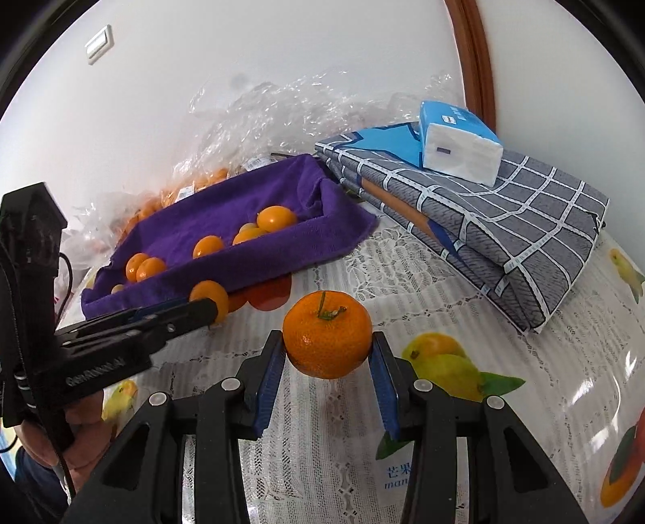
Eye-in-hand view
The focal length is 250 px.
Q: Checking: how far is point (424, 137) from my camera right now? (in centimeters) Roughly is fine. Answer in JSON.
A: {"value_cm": 24}
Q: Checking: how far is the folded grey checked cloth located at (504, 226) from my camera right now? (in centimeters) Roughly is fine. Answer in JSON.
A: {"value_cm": 15}
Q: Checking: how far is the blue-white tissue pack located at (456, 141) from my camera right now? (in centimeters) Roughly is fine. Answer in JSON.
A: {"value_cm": 21}
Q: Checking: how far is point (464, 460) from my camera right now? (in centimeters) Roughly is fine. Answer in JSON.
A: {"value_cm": 8}
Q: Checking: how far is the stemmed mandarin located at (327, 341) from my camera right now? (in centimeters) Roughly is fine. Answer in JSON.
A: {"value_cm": 10}
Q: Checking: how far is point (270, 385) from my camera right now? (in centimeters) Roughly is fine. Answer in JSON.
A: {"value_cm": 8}
